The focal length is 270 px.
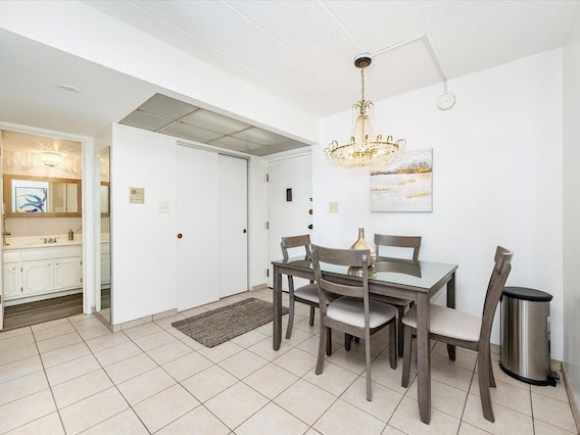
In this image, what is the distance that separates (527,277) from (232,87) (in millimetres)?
3029

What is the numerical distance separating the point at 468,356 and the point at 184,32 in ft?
11.2

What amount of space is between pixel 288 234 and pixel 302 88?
7.01 ft

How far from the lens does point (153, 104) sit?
7.50 feet

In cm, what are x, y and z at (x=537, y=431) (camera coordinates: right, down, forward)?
(138, 120, 156)

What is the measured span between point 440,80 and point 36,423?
406 centimetres

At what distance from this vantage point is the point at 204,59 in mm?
2192

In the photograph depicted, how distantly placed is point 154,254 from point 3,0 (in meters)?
2.32

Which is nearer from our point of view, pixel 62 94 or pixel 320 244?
pixel 62 94

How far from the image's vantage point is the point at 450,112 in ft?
8.74

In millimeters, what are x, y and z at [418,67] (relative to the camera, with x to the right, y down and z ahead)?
(1134, -1334, 2435)

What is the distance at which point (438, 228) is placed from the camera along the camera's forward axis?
2708 mm

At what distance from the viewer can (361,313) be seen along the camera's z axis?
1954 mm

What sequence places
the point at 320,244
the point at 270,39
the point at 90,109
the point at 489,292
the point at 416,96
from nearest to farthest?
1. the point at 489,292
2. the point at 270,39
3. the point at 90,109
4. the point at 416,96
5. the point at 320,244

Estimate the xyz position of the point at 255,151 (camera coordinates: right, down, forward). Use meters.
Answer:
(-0.54, -1.01, 4.06)

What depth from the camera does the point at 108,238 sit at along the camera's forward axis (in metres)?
2.78

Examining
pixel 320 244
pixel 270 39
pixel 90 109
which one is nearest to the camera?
pixel 270 39

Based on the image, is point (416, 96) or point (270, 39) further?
point (416, 96)

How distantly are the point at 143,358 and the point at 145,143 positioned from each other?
221 cm

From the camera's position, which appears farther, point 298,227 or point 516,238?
point 298,227

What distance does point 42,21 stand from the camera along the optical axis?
1.44 metres

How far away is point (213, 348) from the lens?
2411 millimetres

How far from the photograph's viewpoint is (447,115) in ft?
8.79
